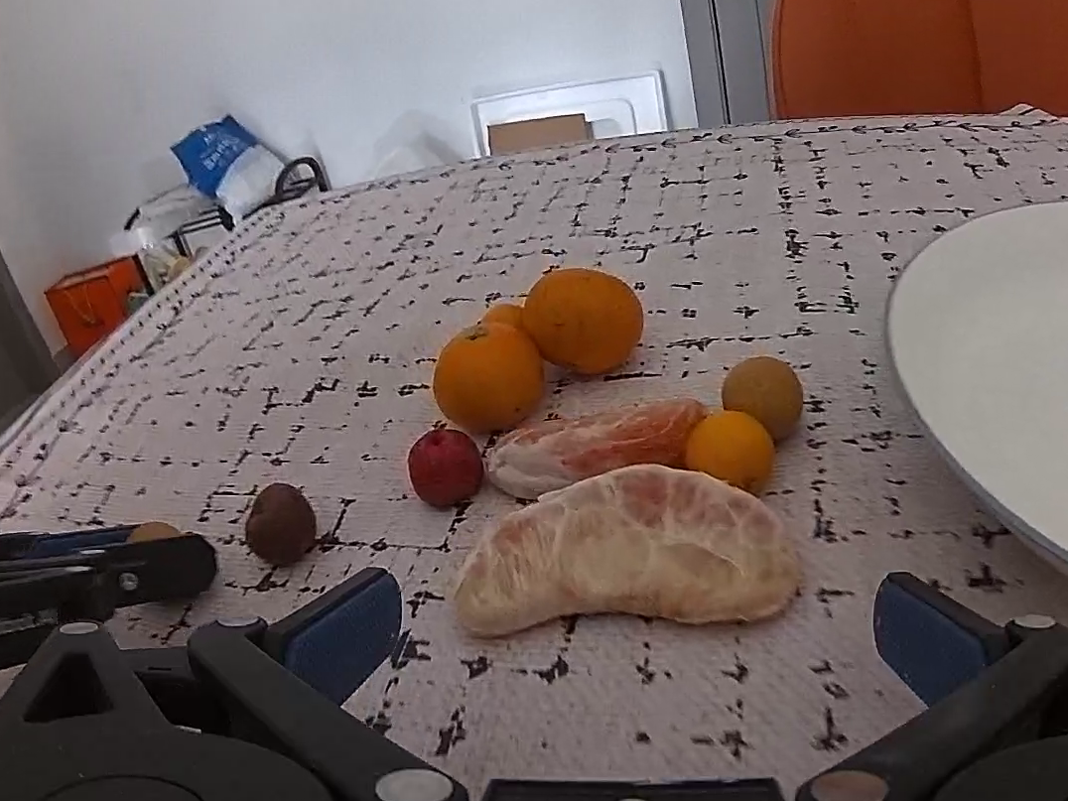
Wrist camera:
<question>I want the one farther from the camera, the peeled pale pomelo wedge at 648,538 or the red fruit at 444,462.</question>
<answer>the red fruit</answer>
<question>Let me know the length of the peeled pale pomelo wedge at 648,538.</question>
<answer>~82 millimetres</answer>
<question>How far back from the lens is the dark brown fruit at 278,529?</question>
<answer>~208 millimetres</answer>
